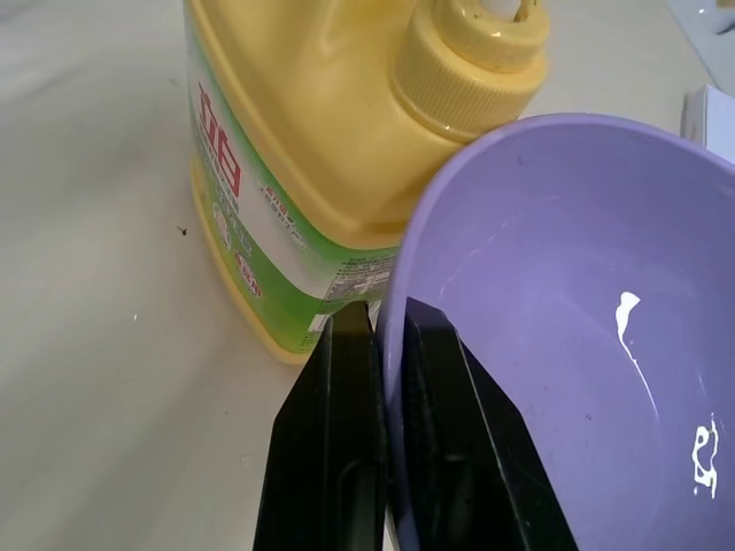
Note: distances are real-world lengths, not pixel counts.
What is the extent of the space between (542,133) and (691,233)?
6.8 centimetres

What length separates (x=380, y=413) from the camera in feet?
0.204

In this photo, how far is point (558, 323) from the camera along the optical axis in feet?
0.452

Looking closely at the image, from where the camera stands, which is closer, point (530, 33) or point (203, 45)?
point (530, 33)

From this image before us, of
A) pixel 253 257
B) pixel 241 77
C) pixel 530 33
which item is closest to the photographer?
pixel 530 33

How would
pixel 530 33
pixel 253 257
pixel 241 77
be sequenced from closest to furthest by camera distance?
pixel 530 33 < pixel 241 77 < pixel 253 257

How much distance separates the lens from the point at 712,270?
0.137 m

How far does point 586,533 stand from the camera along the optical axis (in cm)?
11.8

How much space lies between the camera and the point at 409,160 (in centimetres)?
9.7

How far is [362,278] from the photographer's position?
0.137 meters

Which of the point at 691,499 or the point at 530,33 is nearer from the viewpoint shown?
the point at 530,33

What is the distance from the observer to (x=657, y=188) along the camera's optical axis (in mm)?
129

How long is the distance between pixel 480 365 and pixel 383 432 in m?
0.020

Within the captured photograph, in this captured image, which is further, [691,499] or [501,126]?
[691,499]

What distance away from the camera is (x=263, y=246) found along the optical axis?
14.7 centimetres

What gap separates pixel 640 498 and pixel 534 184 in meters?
0.094

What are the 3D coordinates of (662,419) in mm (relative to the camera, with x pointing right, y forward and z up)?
(92, 139, -45)

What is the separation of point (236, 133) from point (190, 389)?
0.364 feet

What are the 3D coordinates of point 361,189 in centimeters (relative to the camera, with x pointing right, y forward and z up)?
(0.0, 10.0, 1.9)

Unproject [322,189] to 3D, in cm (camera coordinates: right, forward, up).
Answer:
(-0.9, 10.5, 1.9)

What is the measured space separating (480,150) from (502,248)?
0.138 ft

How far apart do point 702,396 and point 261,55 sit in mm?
160

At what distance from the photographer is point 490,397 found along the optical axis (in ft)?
0.217
